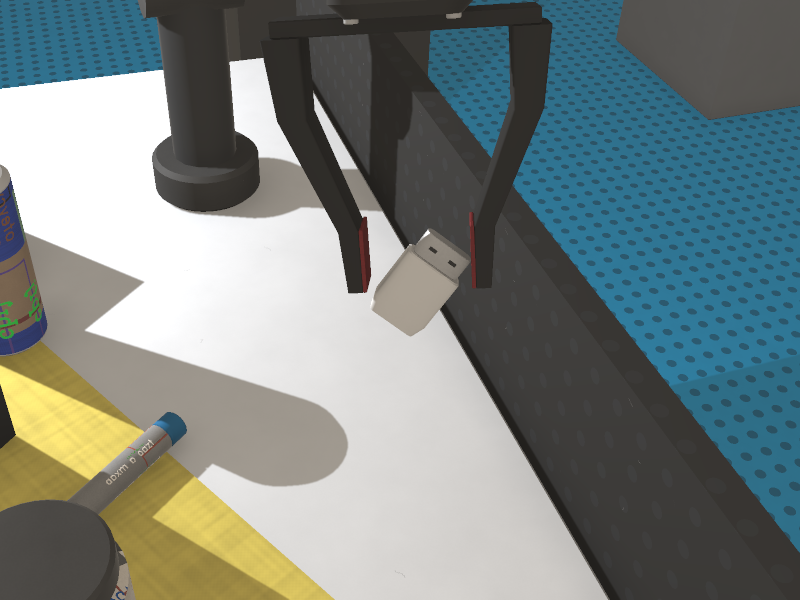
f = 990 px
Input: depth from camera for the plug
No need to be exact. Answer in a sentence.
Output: Looking through the camera, the plug is about 15 inches away.
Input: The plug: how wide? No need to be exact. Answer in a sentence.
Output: The plug is roughly 1 inch across.
